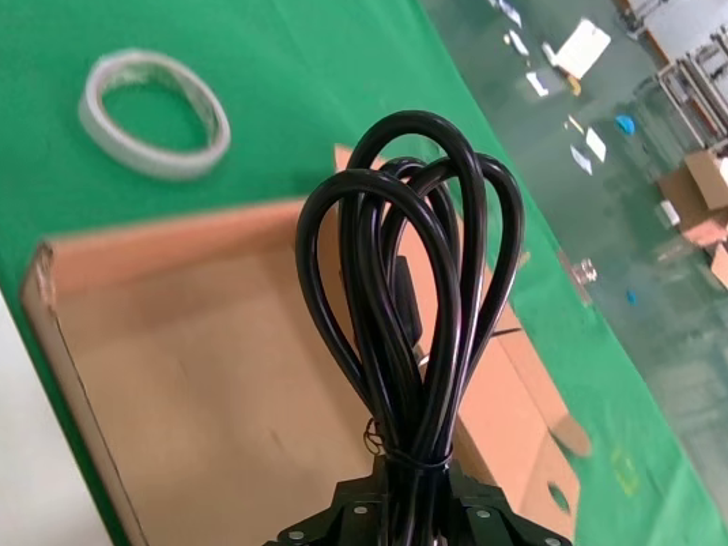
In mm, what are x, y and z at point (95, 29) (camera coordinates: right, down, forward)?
(-183, -166, 370)

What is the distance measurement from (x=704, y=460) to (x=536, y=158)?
1815mm

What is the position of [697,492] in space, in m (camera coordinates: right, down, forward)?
(0.391, 0.258, 0.601)

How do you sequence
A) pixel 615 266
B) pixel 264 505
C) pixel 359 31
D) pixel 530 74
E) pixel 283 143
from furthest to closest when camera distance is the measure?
pixel 530 74
pixel 615 266
pixel 359 31
pixel 283 143
pixel 264 505

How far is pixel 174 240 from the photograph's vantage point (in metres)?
0.285

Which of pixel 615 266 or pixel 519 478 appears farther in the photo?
pixel 615 266

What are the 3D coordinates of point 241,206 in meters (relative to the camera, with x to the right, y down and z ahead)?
(-0.085, -0.046, 0.376)

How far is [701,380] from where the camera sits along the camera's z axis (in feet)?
10.134

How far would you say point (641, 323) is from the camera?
286.1cm

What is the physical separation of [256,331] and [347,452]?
94mm

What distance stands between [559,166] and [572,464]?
2.858m

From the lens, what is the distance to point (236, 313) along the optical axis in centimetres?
32.9

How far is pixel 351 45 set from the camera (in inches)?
22.67

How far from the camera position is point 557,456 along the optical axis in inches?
17.52

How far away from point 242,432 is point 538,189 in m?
2.665

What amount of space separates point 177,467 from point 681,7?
7.374m

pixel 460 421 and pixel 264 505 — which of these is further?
pixel 460 421

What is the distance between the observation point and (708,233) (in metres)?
3.612

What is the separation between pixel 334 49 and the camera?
55.1 centimetres

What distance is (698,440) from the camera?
2.710 m

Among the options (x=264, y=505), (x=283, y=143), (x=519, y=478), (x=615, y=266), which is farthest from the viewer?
(x=615, y=266)

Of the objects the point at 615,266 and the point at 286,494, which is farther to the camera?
the point at 615,266

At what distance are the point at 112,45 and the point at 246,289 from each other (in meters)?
0.195
